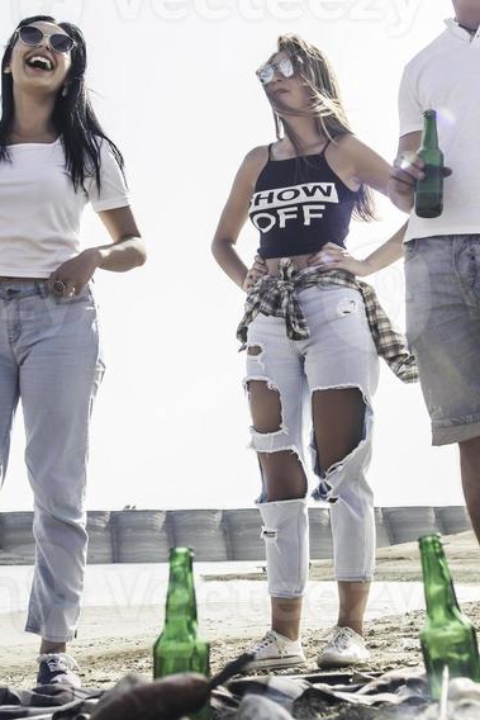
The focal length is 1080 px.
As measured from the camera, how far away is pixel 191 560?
2385 mm

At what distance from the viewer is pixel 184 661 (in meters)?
2.36

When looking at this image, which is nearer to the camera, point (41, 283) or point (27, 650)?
point (41, 283)

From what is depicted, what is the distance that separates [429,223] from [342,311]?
571 millimetres

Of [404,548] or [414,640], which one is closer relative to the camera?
[414,640]

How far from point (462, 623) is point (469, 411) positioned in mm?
1051

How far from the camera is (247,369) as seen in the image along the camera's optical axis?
13.4ft

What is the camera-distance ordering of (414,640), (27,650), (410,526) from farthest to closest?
(410,526) > (27,650) > (414,640)

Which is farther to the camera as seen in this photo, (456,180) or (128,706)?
(456,180)

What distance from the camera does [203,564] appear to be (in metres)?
15.3

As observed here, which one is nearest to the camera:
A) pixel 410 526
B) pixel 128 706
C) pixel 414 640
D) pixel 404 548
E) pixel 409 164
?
pixel 128 706

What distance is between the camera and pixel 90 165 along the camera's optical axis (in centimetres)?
382

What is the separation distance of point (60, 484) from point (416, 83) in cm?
183

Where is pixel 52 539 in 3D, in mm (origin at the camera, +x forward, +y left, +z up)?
(3428, 586, -559)

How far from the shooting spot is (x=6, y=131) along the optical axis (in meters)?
3.88

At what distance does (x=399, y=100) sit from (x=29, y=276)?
1.44m

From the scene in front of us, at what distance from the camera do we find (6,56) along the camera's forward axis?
396cm

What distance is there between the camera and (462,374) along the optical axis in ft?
11.2

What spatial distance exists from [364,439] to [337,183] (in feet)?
3.40

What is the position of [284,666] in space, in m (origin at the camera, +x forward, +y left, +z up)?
(3.70, -0.15, -1.03)

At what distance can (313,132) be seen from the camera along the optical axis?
4.35 meters

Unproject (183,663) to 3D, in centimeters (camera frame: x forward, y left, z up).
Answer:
(236, 12, -65)

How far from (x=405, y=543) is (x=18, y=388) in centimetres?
1194
